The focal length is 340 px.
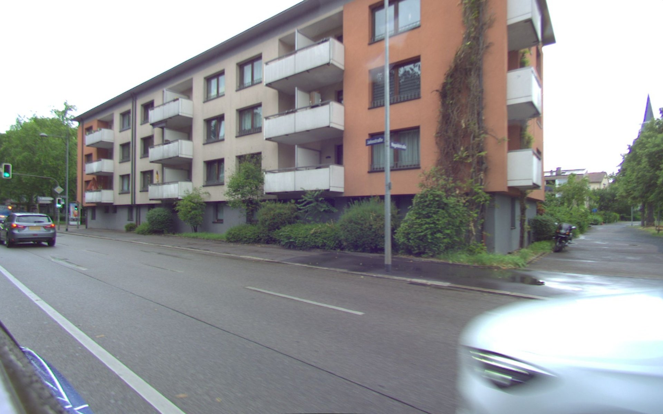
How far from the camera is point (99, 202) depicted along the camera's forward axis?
104 ft

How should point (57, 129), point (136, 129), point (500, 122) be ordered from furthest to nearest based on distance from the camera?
point (57, 129)
point (136, 129)
point (500, 122)

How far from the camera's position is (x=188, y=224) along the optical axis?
22.2 m

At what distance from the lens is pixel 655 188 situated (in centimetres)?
2902

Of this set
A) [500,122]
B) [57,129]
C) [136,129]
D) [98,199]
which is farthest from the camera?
[57,129]

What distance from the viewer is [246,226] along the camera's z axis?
18.3 meters

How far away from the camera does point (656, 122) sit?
30860mm

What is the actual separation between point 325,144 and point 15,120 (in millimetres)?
51238

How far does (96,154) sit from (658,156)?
47.2 m

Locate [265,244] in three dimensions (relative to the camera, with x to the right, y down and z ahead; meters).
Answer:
(-2.97, 1.84, 16.79)

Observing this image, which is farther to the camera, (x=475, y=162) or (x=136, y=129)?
(x=136, y=129)

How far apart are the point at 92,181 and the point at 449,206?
35.8 meters

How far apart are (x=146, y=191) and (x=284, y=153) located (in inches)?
622

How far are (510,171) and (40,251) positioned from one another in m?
19.0

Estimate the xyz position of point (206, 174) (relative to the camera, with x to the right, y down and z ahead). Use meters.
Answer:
(-8.09, -2.06, 23.27)

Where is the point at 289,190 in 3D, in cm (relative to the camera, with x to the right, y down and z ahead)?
(-178, -72, 1661)

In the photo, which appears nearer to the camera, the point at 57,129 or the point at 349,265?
the point at 349,265

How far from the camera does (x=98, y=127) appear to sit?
115ft

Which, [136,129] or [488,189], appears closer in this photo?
[488,189]

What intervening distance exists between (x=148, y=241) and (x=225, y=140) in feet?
24.6

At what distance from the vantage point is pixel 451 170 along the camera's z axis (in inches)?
493

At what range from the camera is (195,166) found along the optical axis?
927 inches

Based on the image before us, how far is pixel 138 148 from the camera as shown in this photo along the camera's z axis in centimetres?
2901
